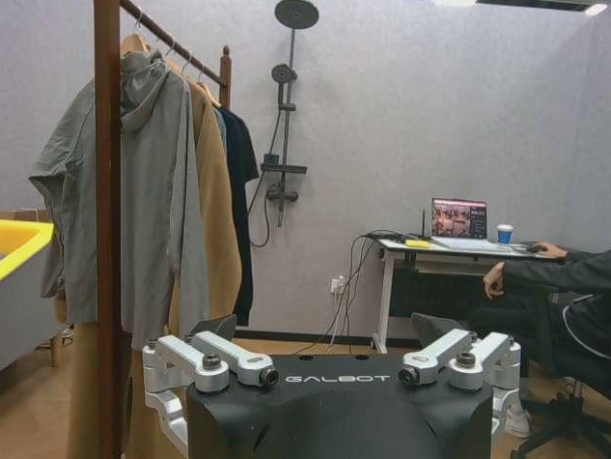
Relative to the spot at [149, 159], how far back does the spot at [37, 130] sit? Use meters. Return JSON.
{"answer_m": 1.49}
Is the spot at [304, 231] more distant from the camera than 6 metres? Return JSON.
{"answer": false}
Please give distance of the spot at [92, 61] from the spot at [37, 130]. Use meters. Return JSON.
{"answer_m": 0.55}
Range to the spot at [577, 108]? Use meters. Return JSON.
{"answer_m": 2.41}
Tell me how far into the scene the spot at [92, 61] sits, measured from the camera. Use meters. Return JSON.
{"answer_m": 2.31}
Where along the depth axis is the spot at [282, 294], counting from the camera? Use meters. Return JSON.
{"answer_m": 2.48}
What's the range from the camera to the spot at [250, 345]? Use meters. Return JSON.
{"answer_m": 2.34}
